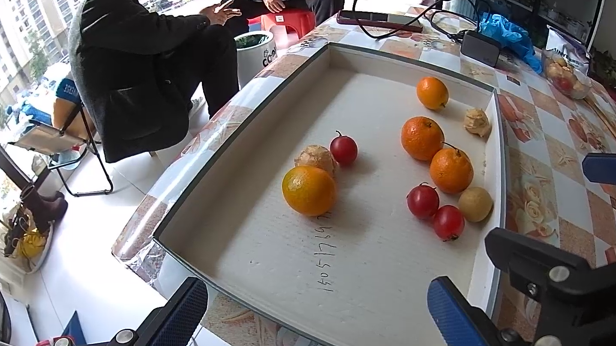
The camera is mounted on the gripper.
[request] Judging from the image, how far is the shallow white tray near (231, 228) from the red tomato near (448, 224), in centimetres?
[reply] 15.3 centimetres.
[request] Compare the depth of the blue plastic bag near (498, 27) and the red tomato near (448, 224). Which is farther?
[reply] The blue plastic bag.
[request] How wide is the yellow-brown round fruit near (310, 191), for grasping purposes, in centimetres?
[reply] 3.6 centimetres.
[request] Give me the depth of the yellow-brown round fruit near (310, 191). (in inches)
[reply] 6.6 inches.
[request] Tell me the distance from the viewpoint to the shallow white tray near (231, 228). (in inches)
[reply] 7.4 inches.
